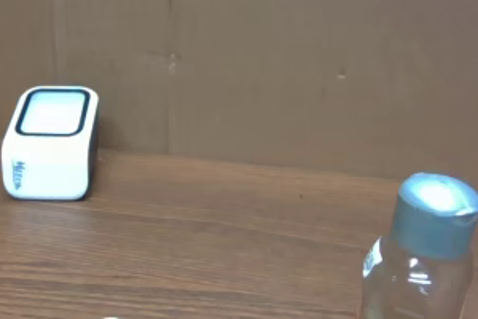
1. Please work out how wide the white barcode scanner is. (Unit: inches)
approx. 3.7 in
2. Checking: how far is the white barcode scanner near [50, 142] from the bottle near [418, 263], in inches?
approx. 15.4 in
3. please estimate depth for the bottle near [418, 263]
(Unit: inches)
approx. 8.2 in
